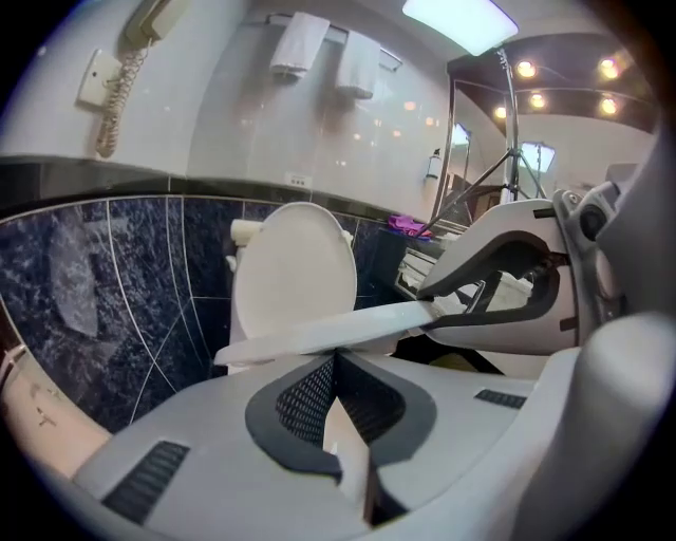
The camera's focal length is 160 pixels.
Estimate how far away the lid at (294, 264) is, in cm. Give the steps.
Real size: about 33.1 cm
Edge pixels: (234, 282), (350, 248)
Size in pixels = sqrt((350 - 234)^2 + (282 - 248)^2) = 121 px
Distance = focal length * real size / size in pixels = 160 * 33.1 / 121 = 43.8 cm
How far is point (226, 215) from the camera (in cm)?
48.6
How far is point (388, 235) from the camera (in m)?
0.69
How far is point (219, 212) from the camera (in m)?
0.47
